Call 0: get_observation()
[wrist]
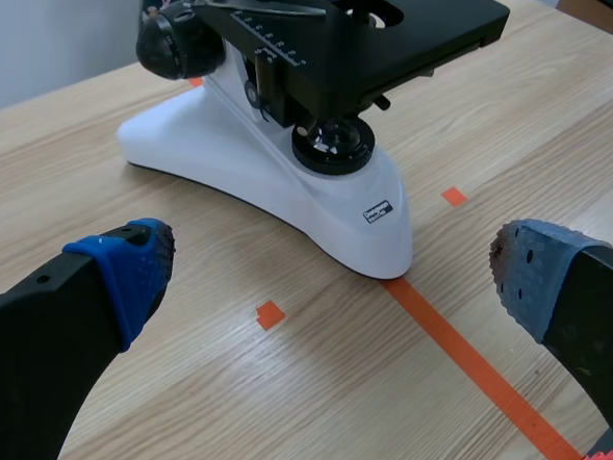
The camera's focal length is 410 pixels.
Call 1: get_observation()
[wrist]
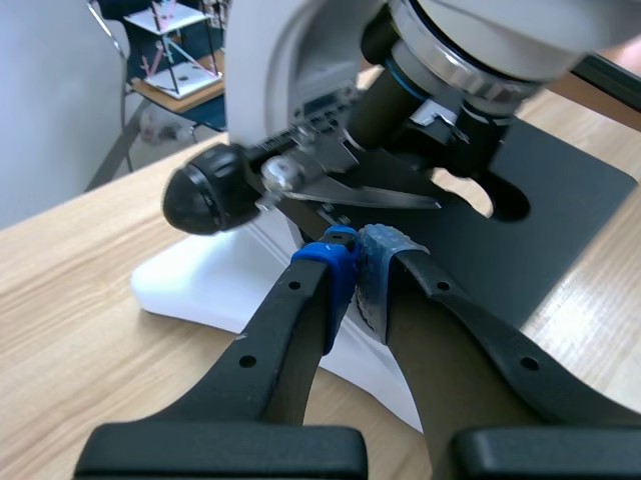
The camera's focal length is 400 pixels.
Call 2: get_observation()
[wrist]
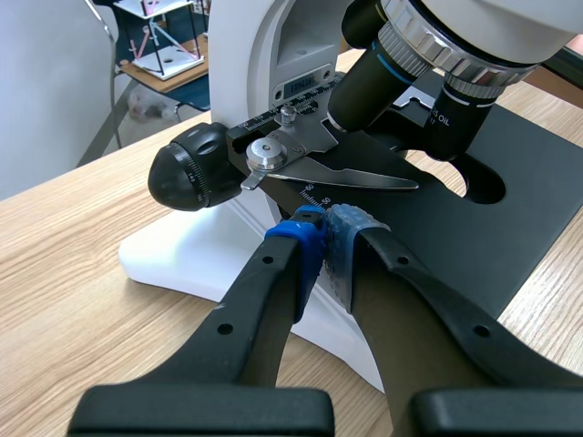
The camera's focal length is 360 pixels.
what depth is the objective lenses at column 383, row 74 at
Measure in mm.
131 millimetres
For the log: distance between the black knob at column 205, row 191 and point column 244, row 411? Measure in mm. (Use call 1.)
191 millimetres
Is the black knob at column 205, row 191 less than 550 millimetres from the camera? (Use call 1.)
yes
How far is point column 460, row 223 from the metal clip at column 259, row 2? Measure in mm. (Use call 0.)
258 millimetres
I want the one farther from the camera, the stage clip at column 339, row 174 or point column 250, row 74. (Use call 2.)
point column 250, row 74
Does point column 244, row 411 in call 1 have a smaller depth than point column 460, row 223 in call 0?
yes
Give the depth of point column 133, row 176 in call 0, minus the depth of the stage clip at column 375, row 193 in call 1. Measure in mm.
233 millimetres
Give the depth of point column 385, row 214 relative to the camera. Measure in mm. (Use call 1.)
165 millimetres
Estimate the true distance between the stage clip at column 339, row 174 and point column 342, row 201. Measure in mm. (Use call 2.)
15 millimetres
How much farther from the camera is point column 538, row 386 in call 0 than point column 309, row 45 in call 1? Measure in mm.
96 millimetres
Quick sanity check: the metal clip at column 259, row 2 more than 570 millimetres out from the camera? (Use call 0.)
no
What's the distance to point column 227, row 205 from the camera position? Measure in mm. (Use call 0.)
385 millimetres
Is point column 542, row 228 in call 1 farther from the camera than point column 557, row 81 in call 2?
no
